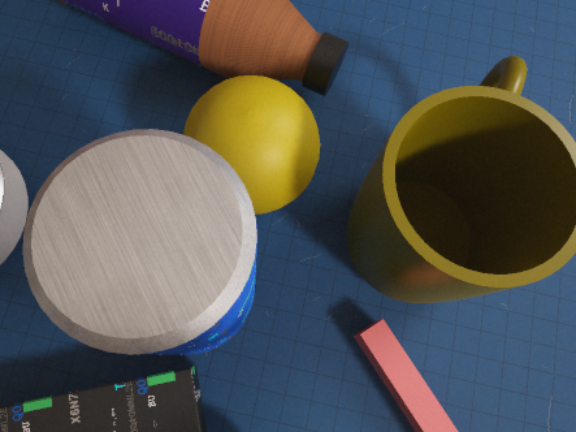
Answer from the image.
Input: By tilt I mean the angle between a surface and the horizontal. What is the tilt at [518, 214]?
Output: Around 88 deg.
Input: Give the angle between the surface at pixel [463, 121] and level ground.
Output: Around 90 deg.
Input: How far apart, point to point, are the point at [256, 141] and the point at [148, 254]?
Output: Around 0.088 meters.
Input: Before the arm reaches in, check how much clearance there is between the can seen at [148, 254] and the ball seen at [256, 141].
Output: Around 0.006 meters.
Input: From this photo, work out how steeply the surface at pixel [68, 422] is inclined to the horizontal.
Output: Around 0 deg.
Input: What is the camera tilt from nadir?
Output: Around 16 deg.
